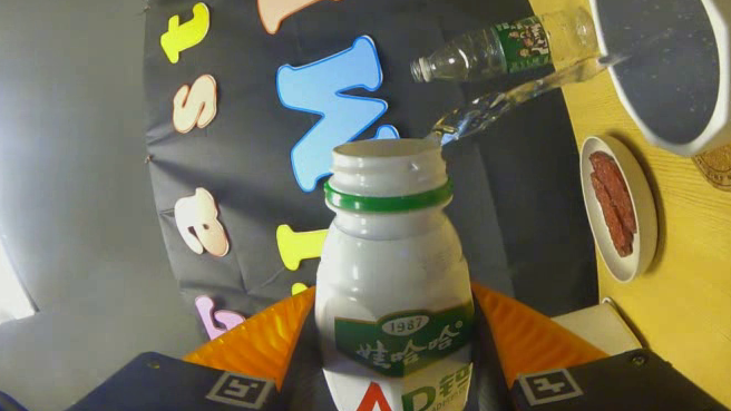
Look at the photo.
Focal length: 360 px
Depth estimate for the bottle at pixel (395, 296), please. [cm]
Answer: 10.4 cm.
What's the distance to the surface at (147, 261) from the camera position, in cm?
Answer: 124.8 cm.
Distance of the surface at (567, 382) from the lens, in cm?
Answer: 6.7 cm.
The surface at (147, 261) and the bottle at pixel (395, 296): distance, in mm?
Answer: 1456 mm.
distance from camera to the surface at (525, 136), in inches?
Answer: 23.1 in.
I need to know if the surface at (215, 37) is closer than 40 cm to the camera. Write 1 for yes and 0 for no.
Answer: 0
